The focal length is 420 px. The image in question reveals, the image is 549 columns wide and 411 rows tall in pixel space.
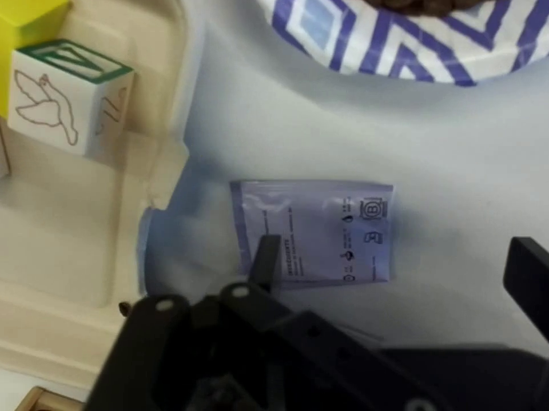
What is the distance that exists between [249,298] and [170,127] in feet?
0.243

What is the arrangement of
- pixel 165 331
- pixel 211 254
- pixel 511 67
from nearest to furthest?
pixel 165 331, pixel 511 67, pixel 211 254

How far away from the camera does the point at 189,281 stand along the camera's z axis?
9.39 inches

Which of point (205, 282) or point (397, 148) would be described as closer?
point (397, 148)

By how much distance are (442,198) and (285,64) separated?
0.094m

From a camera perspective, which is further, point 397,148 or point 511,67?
point 397,148

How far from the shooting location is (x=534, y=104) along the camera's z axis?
0.162 meters

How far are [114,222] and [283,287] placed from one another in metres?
0.093

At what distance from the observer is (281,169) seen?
19.5 centimetres

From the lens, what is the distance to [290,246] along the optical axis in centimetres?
21.0

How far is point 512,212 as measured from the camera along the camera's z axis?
0.187 meters

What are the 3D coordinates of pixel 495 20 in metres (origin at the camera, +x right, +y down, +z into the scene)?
(0.071, -0.060, 0.130)

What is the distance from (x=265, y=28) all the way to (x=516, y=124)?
0.110 metres

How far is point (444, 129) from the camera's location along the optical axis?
0.568 ft

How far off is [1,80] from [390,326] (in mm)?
218

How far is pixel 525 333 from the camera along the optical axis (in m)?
0.222

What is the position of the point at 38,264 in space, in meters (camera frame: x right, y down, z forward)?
(-0.128, 0.032, 0.243)

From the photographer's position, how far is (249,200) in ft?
0.667

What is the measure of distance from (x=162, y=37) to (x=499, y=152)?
5.84 inches

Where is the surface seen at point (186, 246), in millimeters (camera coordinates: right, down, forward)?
(-46, 22, 226)

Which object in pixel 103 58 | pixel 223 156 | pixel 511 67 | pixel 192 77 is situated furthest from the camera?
pixel 223 156

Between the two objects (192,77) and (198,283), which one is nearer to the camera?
(192,77)

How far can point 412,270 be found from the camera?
0.213 metres
